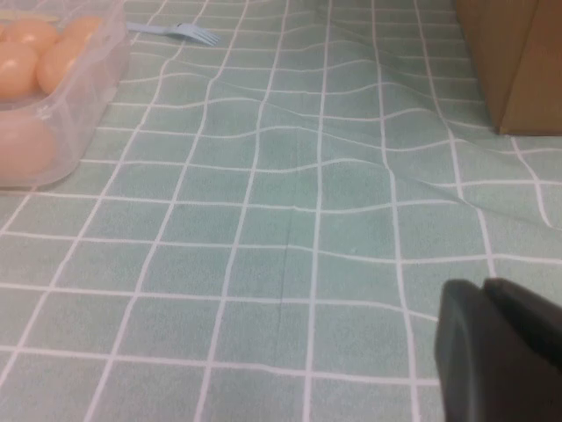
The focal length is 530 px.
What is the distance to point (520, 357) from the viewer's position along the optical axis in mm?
80

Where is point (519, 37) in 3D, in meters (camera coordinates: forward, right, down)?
(0.366, 0.168, -0.123)

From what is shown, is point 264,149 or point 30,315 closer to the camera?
point 30,315

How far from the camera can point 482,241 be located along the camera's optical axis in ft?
1.013

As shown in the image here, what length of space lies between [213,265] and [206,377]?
7.1cm

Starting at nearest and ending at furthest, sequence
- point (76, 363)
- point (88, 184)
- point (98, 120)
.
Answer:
point (76, 363), point (88, 184), point (98, 120)

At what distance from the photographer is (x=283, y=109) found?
1.387 feet

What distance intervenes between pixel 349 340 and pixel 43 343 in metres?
0.150

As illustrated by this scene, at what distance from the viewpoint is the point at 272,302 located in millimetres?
278

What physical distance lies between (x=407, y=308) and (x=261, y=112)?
20.7 centimetres

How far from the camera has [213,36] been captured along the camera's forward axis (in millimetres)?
530

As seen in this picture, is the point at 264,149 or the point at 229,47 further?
the point at 229,47

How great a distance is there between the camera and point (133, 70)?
47.1 cm

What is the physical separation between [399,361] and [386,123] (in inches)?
8.37

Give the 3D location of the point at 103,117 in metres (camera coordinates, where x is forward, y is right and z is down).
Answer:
(0.420, -0.134, -0.078)

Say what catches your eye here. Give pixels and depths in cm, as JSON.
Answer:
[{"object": "cardboard box", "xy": [514, 61], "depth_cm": 37.6}, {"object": "egg box", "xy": [89, 115], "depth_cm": 37.7}]

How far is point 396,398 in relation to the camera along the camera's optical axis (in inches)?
9.34

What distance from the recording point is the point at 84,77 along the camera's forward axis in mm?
365
